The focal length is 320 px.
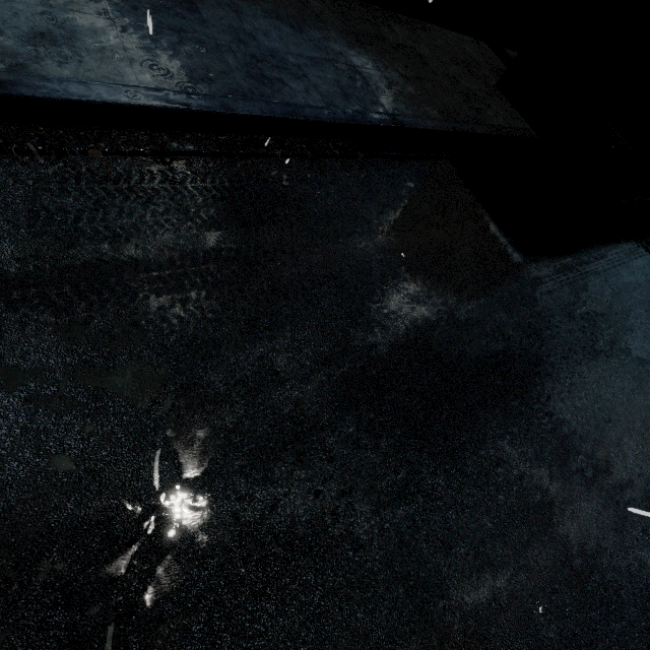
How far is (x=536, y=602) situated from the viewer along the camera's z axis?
2812 millimetres

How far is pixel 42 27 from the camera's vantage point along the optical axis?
3.43m

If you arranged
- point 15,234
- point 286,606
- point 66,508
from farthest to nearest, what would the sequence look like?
point 15,234 → point 286,606 → point 66,508

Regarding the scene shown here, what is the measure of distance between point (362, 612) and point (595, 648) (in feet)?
7.62

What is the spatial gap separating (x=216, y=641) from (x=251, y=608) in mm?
241

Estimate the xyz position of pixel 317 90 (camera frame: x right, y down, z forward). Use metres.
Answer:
(-0.12, -3.56, 4.94)

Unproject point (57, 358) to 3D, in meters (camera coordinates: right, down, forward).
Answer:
(-1.95, 0.24, 2.37)

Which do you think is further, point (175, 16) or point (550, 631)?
point (175, 16)

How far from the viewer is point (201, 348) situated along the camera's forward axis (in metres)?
2.79

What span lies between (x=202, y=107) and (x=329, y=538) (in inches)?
181

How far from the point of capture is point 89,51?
3.53 meters

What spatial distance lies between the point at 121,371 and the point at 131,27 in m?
4.34

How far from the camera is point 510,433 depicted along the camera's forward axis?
363 centimetres

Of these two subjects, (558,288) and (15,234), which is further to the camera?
(558,288)

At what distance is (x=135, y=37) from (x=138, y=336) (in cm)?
388

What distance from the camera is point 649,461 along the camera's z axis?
169 inches

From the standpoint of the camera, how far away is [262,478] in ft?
8.22

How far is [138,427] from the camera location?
2361mm

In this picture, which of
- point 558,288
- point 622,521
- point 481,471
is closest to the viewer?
point 481,471

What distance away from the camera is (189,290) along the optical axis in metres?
2.99

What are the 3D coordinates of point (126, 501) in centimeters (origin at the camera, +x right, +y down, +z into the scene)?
(-131, 116, 215)

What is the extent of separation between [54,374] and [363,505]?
8.36 feet

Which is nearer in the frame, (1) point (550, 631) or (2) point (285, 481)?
(2) point (285, 481)
